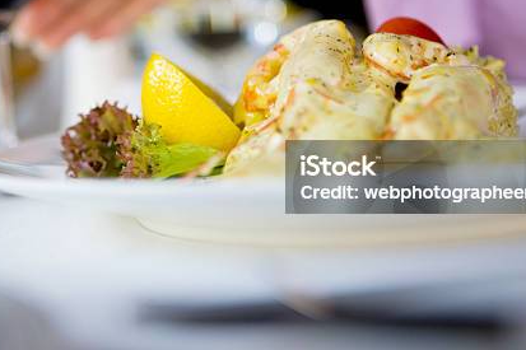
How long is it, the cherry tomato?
2.4 centimeters.
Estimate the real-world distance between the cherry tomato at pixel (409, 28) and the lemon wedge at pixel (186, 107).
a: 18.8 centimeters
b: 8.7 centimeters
b
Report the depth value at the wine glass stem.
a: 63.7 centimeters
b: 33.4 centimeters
a
